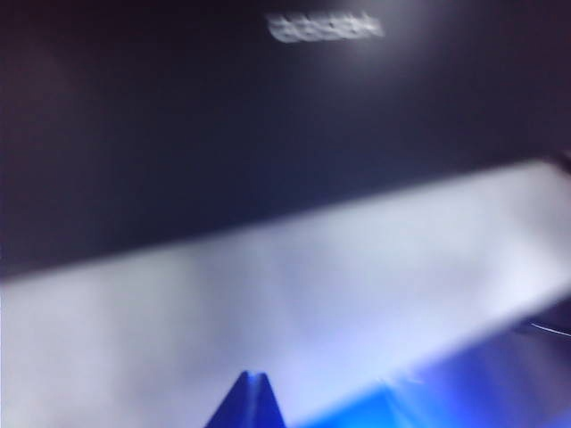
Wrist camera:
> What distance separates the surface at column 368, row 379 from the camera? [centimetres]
22.2cm.
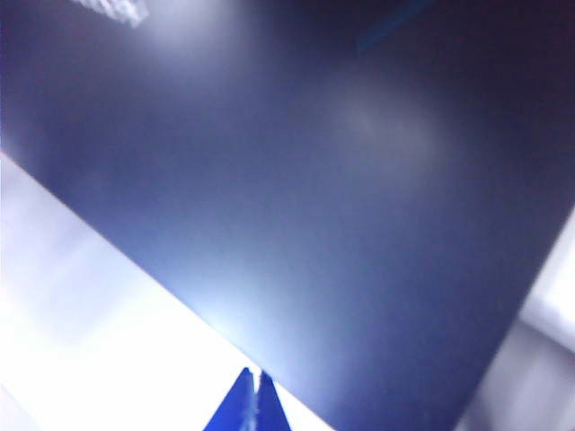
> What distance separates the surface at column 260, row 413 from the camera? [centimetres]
7.9cm.
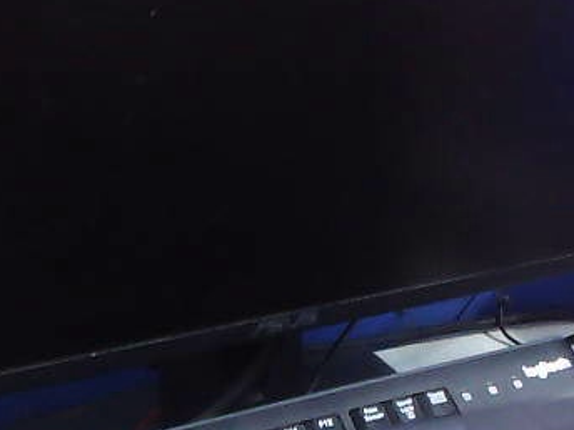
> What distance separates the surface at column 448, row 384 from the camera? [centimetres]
40.9cm.
